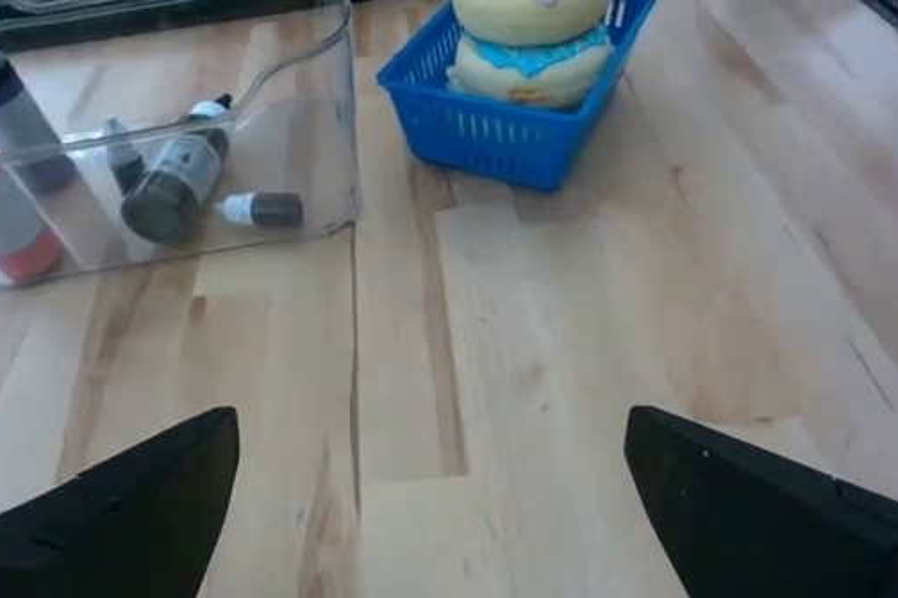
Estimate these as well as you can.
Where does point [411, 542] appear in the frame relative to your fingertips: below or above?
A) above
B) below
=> B)
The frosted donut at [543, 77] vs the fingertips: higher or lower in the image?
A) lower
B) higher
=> B)
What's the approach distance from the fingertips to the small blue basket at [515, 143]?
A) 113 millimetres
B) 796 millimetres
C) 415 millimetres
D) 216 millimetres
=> D)
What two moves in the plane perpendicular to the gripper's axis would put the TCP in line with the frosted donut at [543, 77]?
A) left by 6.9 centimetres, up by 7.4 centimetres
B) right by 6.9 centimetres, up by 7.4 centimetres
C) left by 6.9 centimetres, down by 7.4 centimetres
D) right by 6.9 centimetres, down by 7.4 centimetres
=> B)
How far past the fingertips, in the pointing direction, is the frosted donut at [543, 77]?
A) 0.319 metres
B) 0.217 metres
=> B)
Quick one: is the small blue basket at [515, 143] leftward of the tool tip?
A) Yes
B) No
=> B)
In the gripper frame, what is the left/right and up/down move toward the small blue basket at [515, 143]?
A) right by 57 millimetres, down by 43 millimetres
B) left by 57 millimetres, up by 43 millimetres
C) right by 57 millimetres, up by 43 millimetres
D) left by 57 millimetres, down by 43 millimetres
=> C)
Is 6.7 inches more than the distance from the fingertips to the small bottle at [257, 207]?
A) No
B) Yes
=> A)
